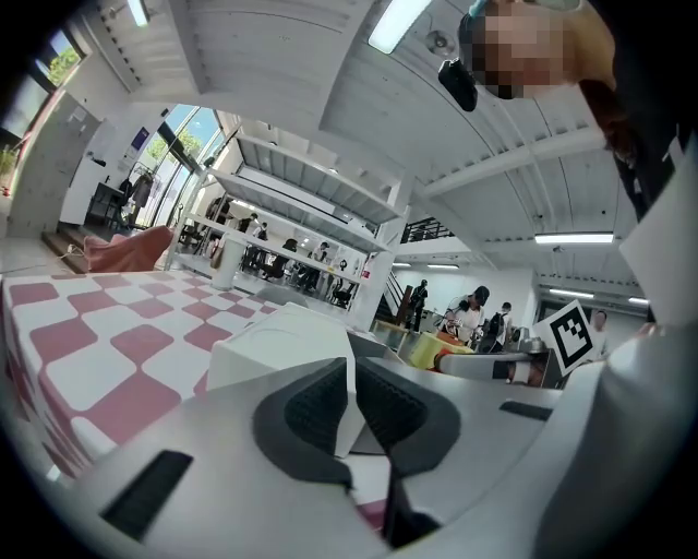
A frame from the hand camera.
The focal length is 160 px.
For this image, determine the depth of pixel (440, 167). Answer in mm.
1876
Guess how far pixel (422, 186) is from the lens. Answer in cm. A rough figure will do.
233
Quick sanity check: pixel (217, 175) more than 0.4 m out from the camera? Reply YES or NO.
YES
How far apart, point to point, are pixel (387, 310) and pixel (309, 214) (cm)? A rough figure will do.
436
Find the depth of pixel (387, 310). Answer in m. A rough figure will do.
5.18
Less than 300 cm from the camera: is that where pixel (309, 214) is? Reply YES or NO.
YES
